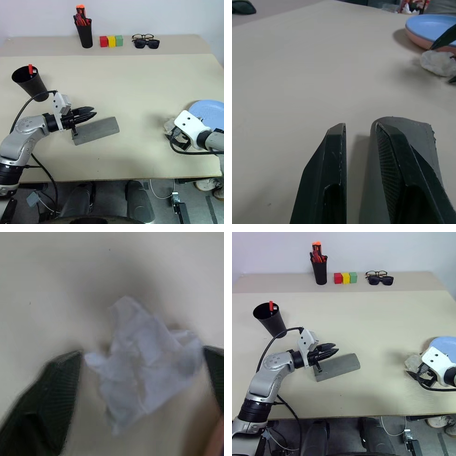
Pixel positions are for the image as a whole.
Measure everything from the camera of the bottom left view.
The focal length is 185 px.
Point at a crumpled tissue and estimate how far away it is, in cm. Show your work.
Position in the image: (142, 372)
Opposite edges: (98, 352), (174, 395)
Span in pixels = √((174 - 98)² + (395 - 352)²) = 87 px
Physical span ≈ 4.6 cm
Depth = focal length × physical span / span in pixels = 185 × 4.6 / 87 = 9.8 cm
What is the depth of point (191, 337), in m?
0.118
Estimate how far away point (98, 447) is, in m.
0.085
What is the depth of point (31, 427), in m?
0.059
